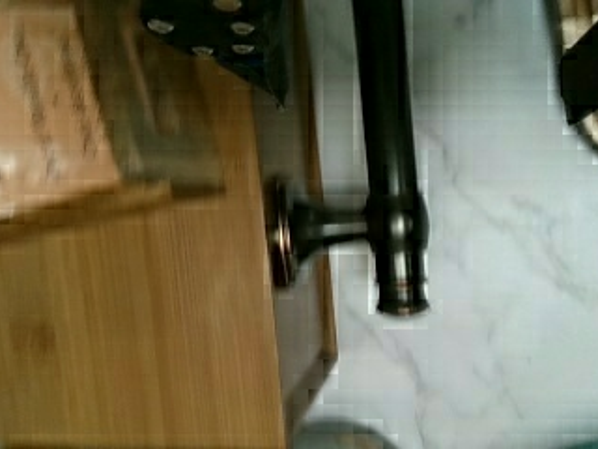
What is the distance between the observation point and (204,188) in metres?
0.200

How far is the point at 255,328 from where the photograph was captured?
8.62 inches

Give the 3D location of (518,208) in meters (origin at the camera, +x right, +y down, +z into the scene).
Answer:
(0.120, -0.009, 0.313)

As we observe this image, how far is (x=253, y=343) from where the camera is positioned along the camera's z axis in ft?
0.721

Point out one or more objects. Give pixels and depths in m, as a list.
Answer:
- bar handle (389, 150): 0.244 m

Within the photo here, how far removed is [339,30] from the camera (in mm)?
325

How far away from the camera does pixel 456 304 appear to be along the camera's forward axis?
0.325 metres

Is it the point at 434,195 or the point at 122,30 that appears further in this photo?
the point at 434,195

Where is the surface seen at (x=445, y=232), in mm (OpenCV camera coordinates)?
(82, 5, 323)

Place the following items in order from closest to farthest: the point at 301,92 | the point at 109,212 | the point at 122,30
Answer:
the point at 122,30 < the point at 109,212 < the point at 301,92

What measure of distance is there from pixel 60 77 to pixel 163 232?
67 millimetres

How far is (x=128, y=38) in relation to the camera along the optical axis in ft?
0.554

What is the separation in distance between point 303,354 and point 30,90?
15.5 centimetres

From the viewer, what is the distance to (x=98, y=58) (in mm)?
154

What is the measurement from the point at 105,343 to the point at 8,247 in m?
0.055

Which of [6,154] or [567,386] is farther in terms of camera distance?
[567,386]

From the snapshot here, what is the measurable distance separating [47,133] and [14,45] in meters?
0.028

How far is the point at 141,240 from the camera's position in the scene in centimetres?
22.4
